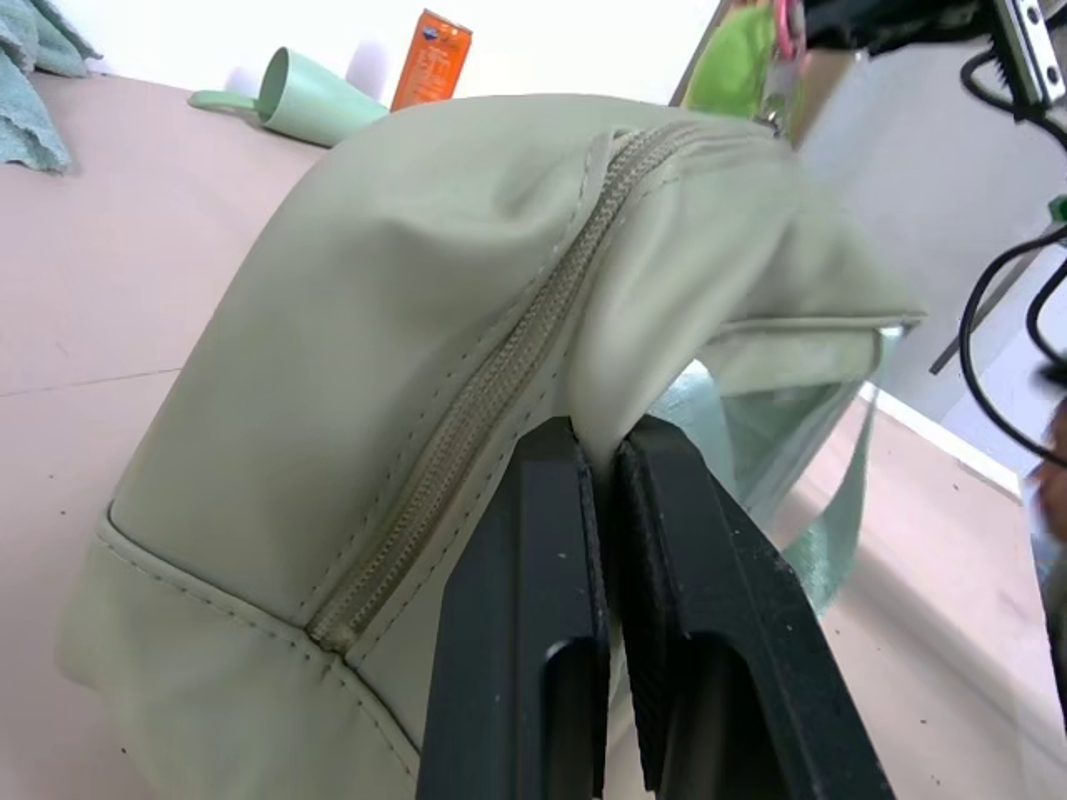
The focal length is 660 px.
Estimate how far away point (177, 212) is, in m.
0.387
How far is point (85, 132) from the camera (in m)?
0.421
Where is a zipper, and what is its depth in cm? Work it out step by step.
Position in the image: (497, 382)
Edges: (315, 638), (672, 124)
Size in the image = sqrt((672 - 315)^2 + (638 - 124)^2) = 626 px
Real size: about 10.6 cm
Distance from the camera = focal length * real size / size in the image = 660 * 10.6 / 626 = 11.2 cm
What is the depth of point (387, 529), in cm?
10.7
